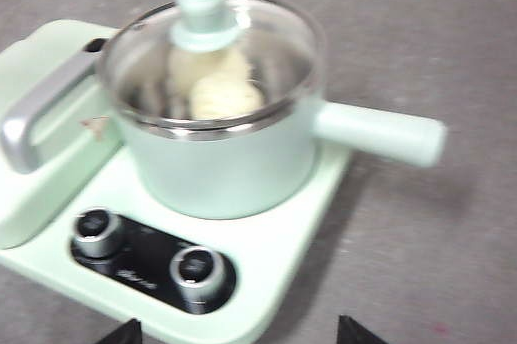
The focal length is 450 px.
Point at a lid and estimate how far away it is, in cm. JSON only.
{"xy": [212, 63], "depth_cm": 34.4}
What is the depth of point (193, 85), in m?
0.355
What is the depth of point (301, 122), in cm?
29.4
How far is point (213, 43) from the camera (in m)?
0.289
